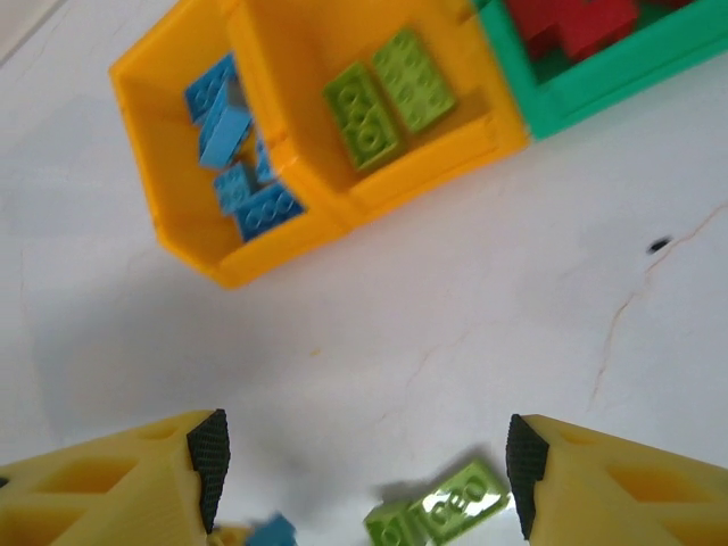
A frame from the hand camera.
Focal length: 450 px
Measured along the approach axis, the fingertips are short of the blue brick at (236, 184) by 27.0 cm.
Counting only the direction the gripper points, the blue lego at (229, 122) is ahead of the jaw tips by 27.0 cm.
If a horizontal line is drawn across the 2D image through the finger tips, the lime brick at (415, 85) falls above it.
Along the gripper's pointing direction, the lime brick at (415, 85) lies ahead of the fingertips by 23.7 cm.
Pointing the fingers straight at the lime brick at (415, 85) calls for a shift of 3.0 cm to the right and 5.1 cm up.
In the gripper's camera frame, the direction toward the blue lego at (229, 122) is up.
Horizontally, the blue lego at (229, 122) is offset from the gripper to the left.
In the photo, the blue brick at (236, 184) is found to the left of the gripper.
